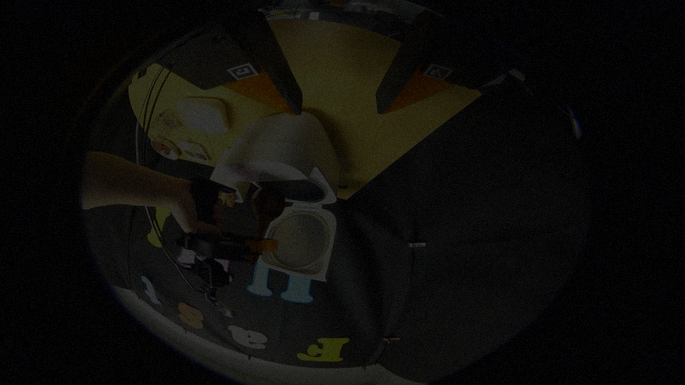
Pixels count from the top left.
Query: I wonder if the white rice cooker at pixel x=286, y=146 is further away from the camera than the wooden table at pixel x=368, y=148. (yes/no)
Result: no
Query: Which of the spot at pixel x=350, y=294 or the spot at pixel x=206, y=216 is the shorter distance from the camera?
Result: the spot at pixel x=206, y=216
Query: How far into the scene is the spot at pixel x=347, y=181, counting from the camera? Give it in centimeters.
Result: 70.4 cm
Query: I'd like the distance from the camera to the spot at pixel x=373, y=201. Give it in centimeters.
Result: 95.0 cm
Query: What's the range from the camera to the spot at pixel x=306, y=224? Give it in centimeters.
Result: 52.6 cm
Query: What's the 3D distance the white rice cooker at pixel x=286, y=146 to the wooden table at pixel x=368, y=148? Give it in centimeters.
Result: 27.1 cm
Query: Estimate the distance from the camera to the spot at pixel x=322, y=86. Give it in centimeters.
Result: 29.5 cm
